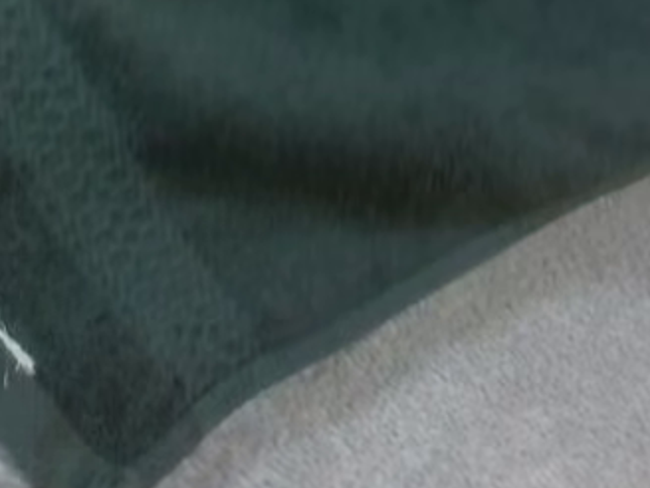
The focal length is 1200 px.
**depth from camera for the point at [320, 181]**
Roughly 328 millimeters

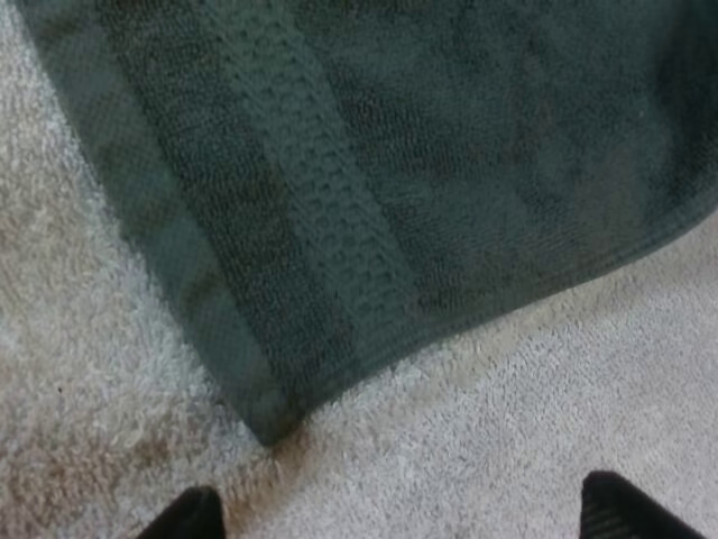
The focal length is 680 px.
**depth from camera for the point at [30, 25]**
Roughly 178 millimeters

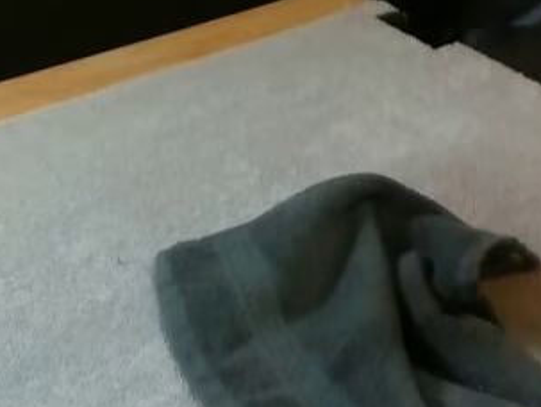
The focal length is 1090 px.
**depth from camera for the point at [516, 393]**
Roughly 552 millimeters

